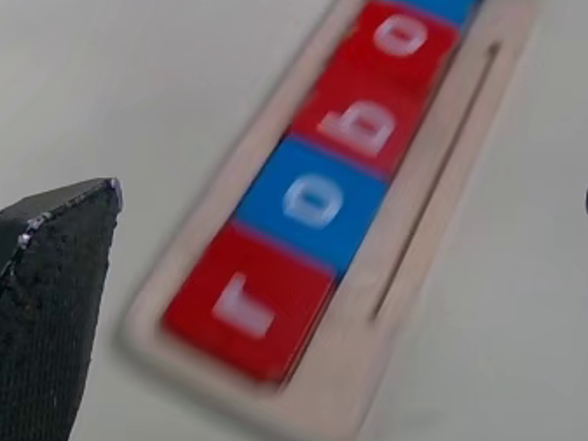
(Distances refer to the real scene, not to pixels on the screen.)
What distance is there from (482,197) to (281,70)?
0.065m

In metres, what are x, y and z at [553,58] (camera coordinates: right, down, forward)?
(0.080, -0.050, 0.207)

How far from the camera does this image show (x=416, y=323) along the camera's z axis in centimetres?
16.3

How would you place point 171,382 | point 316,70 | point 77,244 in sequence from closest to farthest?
point 77,244 → point 171,382 → point 316,70

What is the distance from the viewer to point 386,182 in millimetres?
175

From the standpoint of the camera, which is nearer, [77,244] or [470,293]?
[77,244]

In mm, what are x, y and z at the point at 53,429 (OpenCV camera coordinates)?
(-27, 23, 78)

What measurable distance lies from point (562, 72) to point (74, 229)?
0.553 ft

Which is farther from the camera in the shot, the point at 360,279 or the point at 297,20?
the point at 297,20

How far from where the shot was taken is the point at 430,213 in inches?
6.86

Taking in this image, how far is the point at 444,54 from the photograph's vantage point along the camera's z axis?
197 millimetres

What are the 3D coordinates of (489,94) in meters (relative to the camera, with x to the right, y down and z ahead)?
(0.056, -0.036, 0.195)

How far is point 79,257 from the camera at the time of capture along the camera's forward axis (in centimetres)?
8.6

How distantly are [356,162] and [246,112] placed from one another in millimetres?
32

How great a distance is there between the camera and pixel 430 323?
163mm

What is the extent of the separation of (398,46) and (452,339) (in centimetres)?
8.6

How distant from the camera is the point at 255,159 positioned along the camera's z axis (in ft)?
0.568

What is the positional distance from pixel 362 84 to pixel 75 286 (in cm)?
12.2

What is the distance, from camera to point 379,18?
0.659ft

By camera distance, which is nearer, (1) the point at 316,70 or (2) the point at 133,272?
(2) the point at 133,272

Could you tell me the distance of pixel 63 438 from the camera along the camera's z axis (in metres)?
0.081

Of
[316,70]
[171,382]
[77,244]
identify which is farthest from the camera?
[316,70]

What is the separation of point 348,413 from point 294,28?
109 mm
